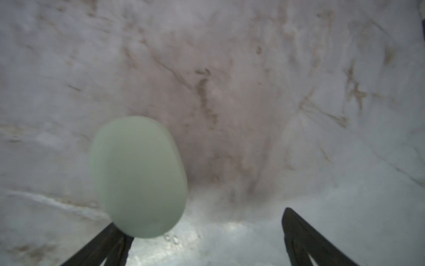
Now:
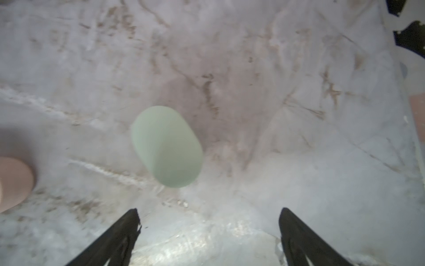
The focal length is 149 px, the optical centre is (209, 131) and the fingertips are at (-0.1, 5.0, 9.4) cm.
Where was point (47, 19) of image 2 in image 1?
out of view
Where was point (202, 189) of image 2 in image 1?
[197, 219]
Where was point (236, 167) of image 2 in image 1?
[241, 189]
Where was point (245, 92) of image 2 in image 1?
[252, 93]
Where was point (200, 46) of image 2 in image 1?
[191, 30]
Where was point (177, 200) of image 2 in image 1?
[165, 235]
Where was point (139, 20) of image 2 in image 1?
out of view
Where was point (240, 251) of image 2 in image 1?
out of view
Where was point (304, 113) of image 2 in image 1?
[324, 120]
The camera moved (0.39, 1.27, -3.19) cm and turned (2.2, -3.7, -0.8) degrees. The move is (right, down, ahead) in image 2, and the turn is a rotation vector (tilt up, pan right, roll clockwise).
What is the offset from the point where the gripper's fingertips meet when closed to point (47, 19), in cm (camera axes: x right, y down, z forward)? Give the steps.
Same point in image 1: out of view, so can't triangulate
Estimated depth ≈ 12.4 cm
Right of the camera ≈ -13.6 cm
Down from the camera ≈ -8.8 cm
From the fingertips = (right, down, depth) - fingertips = (-13.6, -8.8, 12.4) - (-0.1, 5.0, 9.4) = (-13.5, -13.8, 3.0) cm
Between the fingers? no
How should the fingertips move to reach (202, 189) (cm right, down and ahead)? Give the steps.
Same point in image 1: (197, 219)
Lens distortion: small
With the camera's turn undone = (197, 219) rotated by (-2.2, 3.7, 0.8) degrees = (205, 226)
Disparity in y = 226 - 189 = 37 px
Pixels from centre = 226 - 131 = 95 px
Depth = (focal length · move down - pixels from centre · move ahead) / disparity = (149 · 1.27 - 95 · (-3.19)) / 37 = (189.23 - (-303.05)) / 37 = 492.28 / 37 = 13.3 cm
Right of the camera ≈ -0.6 cm
Down from the camera ≈ 4.8 cm
From the fingertips = (right, down, depth) - fingertips = (-0.6, 4.8, 13.3) - (-0.1, 5.0, 9.4) = (-0.5, -0.2, 3.9) cm
Between the fingers? no
